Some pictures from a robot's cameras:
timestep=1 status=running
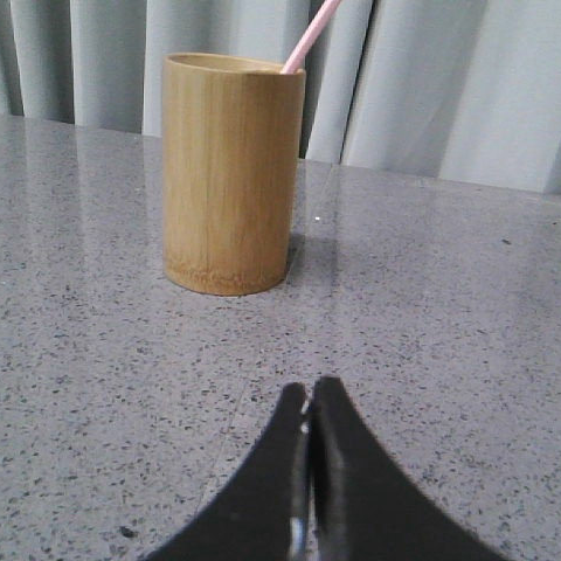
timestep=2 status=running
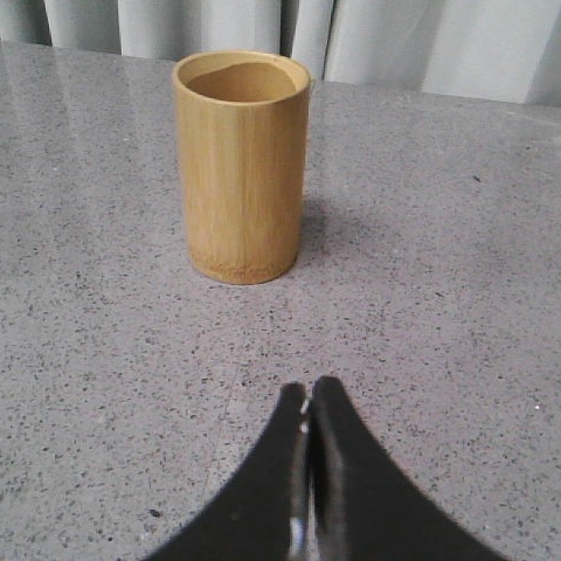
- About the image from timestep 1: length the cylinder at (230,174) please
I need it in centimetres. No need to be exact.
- Looks like 15 centimetres.
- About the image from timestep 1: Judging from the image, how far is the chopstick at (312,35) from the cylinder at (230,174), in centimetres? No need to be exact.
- It comes to 10 centimetres.
